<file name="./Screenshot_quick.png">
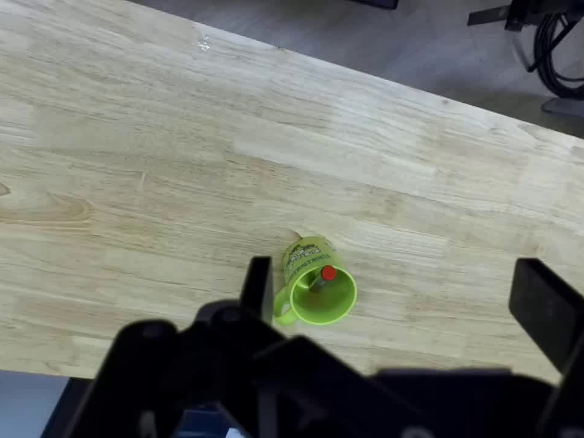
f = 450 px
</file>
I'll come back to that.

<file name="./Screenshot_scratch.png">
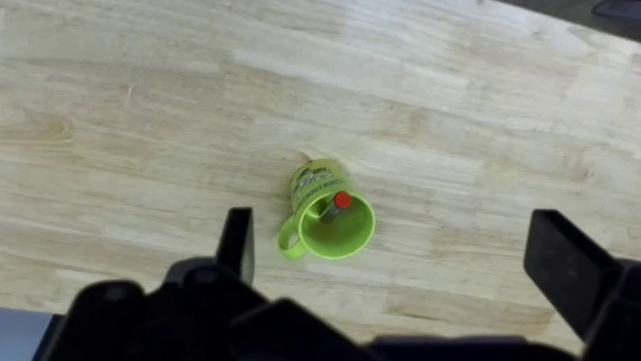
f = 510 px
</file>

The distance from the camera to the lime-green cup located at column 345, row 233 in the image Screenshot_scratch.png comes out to 23.5 inches.
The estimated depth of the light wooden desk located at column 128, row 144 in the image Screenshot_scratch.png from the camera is 22.8 inches.
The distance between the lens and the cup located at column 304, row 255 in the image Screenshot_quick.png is 22.9 inches.
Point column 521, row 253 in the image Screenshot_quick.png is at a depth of 27.0 inches.
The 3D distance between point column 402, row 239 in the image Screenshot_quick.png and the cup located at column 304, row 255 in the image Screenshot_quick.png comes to 6.4 inches.
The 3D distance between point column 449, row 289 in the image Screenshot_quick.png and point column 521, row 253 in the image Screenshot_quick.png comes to 4.9 inches.
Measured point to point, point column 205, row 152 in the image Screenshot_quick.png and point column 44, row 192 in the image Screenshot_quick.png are 8.0 inches apart.
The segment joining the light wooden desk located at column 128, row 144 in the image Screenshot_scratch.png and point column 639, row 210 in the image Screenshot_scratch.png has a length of 27.2 inches.
